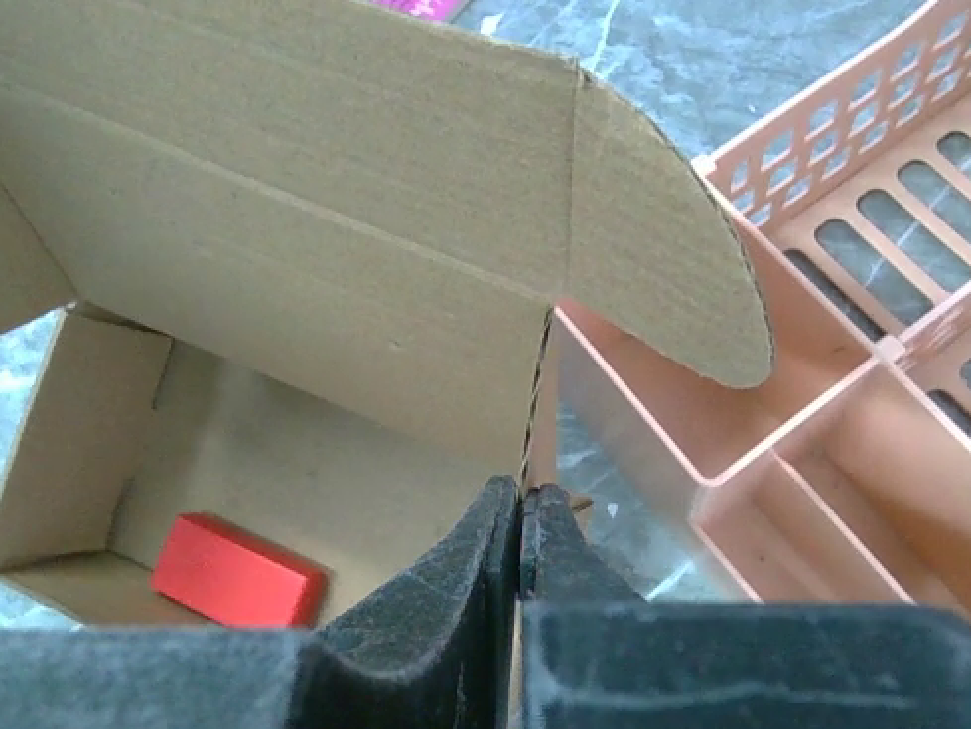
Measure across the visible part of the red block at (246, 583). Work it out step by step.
True size ≈ 6.1 cm
Edges: (166, 546), (317, 616)
Size in pixels = √((317 − 166)² + (616 − 546)²) = 166 px
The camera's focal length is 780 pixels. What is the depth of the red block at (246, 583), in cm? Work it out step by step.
Distance = focal length × true size / size in pixels = 780 × 6.1 / 166 = 28.7 cm
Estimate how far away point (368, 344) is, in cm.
19.2
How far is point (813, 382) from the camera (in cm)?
25.4
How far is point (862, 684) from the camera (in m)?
0.032
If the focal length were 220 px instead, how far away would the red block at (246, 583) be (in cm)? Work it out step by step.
Distance = focal length × true size / size in pixels = 220 × 6.1 / 166 = 8.1 cm
